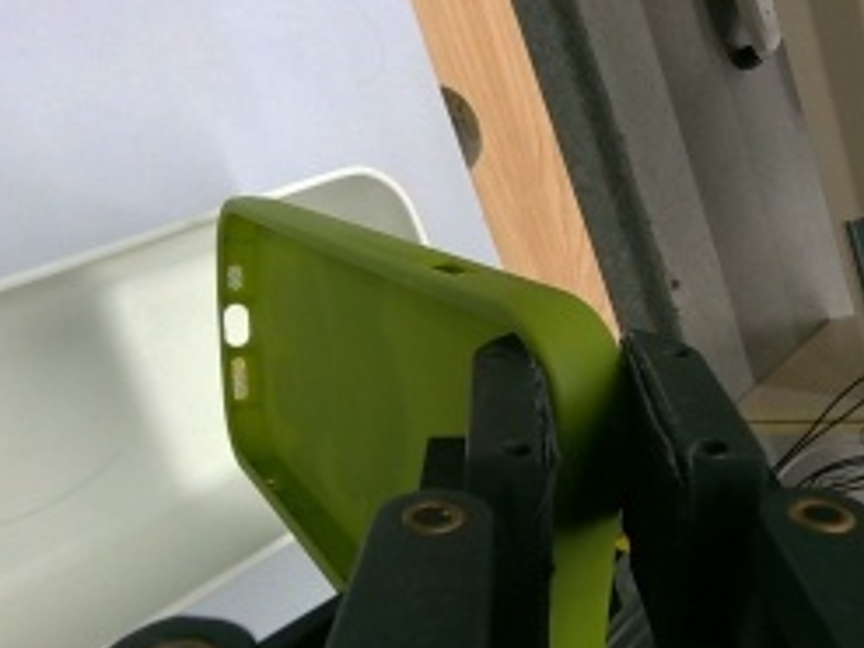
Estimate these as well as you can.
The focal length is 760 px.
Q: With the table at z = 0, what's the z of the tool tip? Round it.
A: 22 centimetres
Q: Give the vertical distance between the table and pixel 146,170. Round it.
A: 0 centimetres
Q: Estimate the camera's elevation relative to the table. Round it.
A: 30 centimetres
